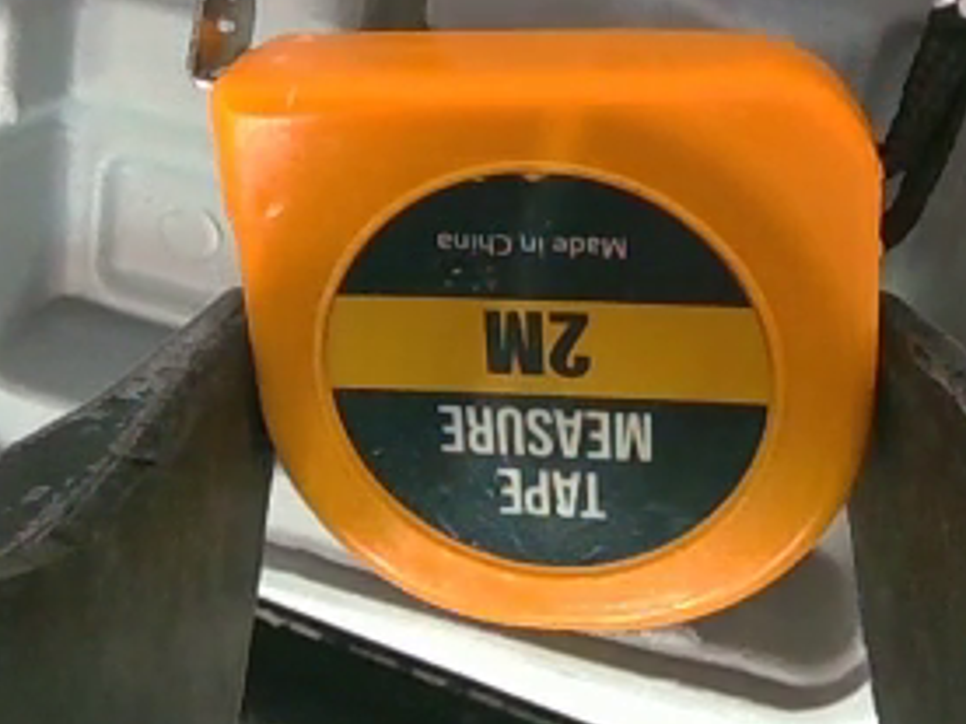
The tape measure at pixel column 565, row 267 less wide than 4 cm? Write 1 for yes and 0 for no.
0
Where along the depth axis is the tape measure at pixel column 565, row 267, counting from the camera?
11.8 cm.
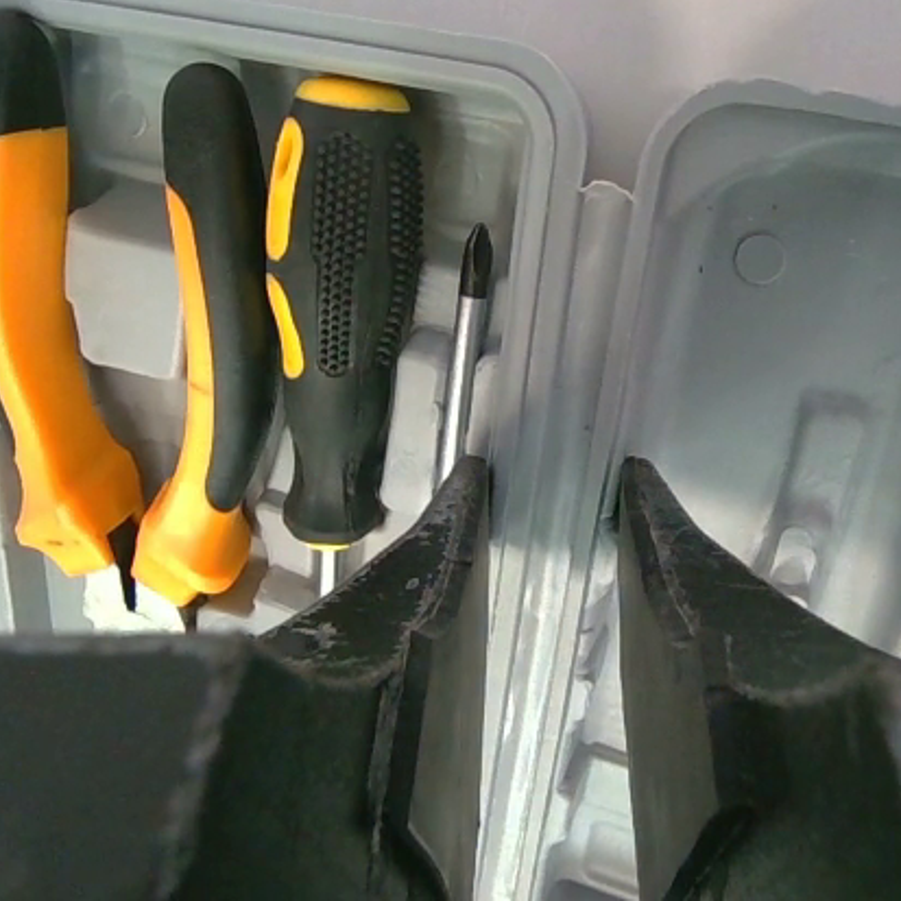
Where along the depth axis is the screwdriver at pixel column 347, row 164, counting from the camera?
12.8 cm.
